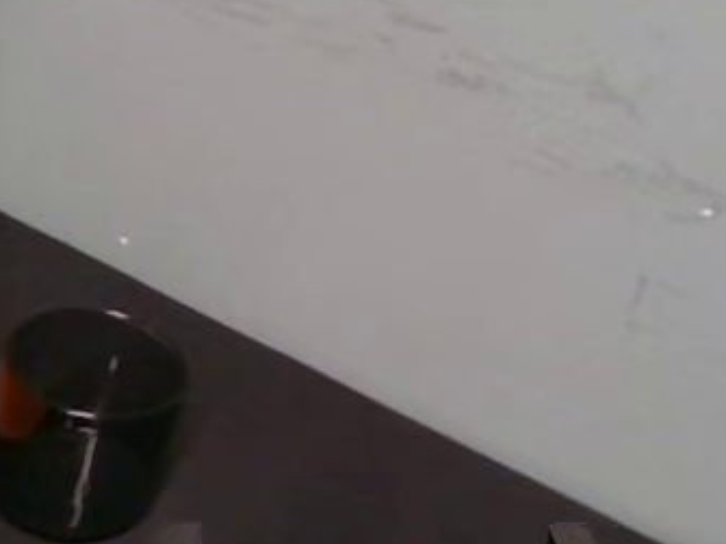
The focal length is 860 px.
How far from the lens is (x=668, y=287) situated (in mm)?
392

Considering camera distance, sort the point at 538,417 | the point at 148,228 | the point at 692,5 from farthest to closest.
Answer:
the point at 148,228 > the point at 538,417 > the point at 692,5

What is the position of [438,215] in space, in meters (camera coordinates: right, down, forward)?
(0.037, -0.027, 0.416)

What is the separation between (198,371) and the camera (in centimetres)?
41.4

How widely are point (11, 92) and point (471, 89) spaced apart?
0.26 meters

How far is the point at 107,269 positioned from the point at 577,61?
268 millimetres

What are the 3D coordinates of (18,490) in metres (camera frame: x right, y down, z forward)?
(-0.119, 0.075, 0.288)

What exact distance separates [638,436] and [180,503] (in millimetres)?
224

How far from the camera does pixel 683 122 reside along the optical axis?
0.37 m

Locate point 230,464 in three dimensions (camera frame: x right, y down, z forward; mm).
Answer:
(-57, 83, 361)

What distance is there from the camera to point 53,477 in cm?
28.1

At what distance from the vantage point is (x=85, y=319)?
1.054 feet

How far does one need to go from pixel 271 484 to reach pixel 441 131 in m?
0.18

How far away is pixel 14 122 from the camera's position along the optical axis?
1.568 ft

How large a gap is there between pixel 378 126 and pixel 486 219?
68mm

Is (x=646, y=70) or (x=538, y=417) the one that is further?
(x=538, y=417)

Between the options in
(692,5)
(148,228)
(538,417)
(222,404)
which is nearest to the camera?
(692,5)

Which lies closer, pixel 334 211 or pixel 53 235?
pixel 334 211

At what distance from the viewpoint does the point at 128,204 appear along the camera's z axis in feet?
1.54

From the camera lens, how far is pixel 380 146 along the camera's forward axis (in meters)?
0.41

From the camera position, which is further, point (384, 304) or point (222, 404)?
point (384, 304)

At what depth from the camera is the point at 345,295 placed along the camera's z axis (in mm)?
446

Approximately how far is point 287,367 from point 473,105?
0.16 m
